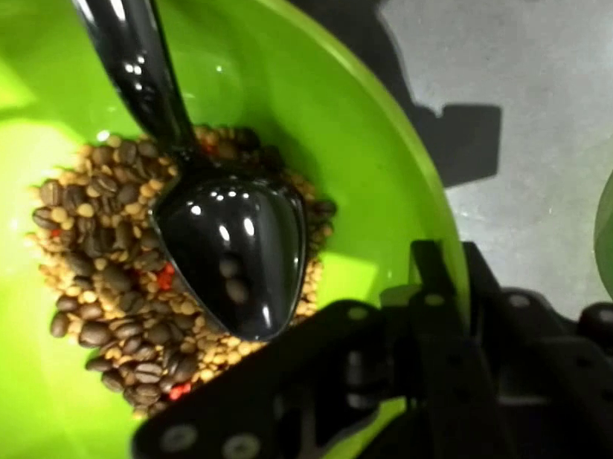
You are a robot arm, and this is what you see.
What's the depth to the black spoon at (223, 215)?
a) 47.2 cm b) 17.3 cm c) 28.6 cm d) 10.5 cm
b)
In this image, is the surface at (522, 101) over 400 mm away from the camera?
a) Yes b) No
b)
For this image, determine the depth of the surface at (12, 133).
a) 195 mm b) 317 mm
a)
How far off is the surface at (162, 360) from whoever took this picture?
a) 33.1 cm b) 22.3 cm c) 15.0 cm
b)
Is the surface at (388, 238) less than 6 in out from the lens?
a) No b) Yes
a)
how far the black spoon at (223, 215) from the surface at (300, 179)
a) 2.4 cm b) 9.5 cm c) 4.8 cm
c)
